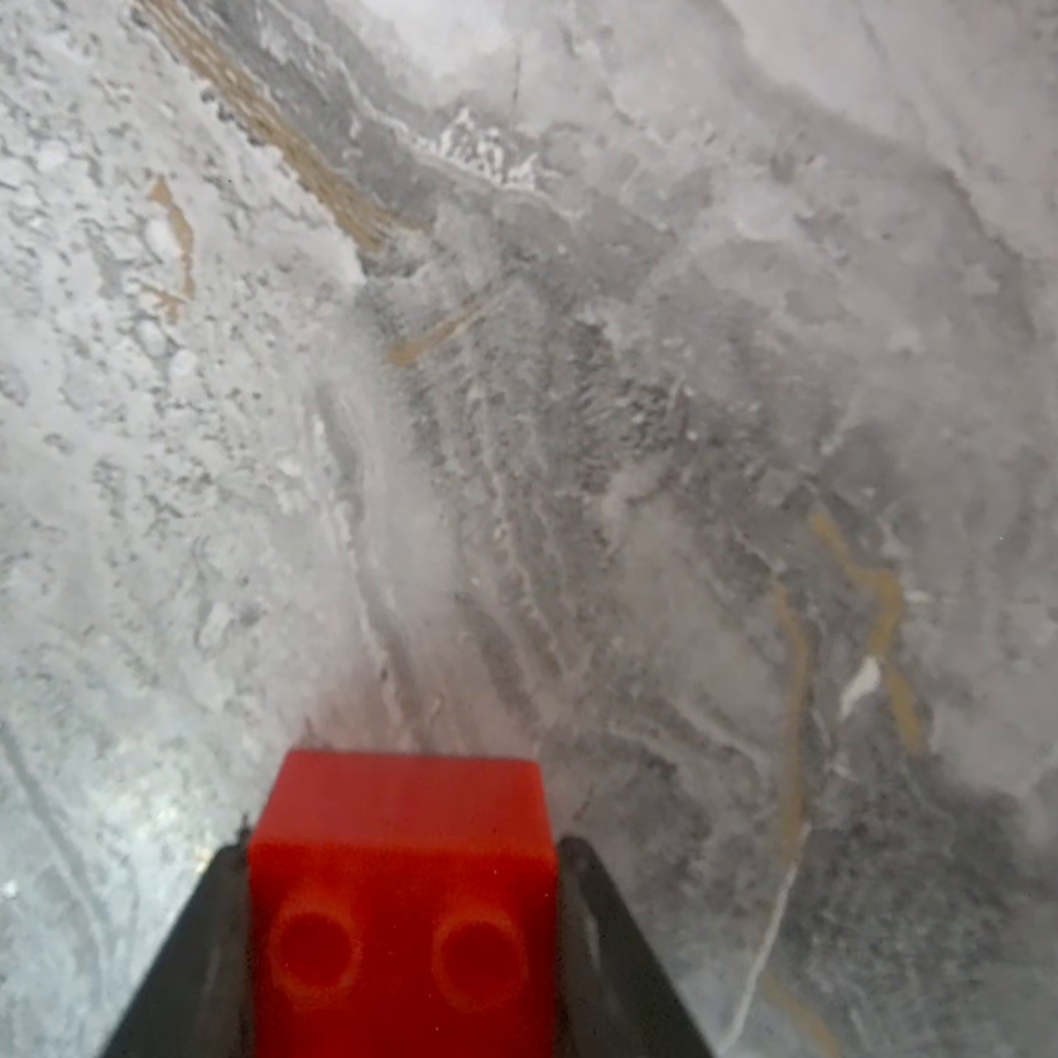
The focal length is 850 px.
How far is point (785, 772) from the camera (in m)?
0.100
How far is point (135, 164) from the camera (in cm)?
10.3
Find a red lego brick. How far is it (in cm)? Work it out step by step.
Position in the image: (400, 855)
Opposite edges: (255, 962), (553, 962)
Apparent size = 553 − 255 = 298 px
Actual size ≈ 2.8 cm
Distance from the camera = focal length × actual size ÷ apparent size = 850 × 2.8 ÷ 298 = 8.0 cm
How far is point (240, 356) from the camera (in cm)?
10.3
